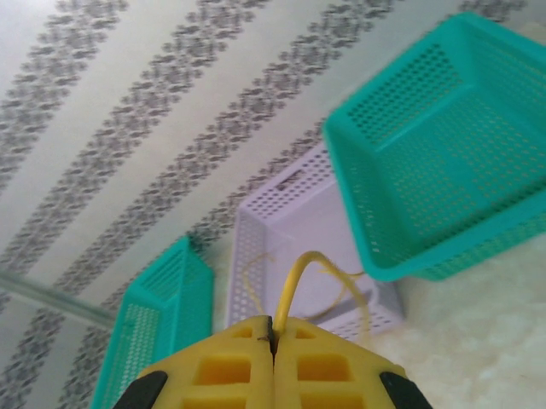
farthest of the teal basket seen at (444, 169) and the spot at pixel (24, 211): spot at pixel (24, 211)
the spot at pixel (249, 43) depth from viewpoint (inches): 20
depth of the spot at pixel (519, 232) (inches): 13
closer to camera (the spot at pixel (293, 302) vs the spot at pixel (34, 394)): spot at pixel (293, 302)
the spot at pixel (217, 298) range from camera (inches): 28
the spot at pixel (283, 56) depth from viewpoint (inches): 21
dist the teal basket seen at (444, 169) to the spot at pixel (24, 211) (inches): 32
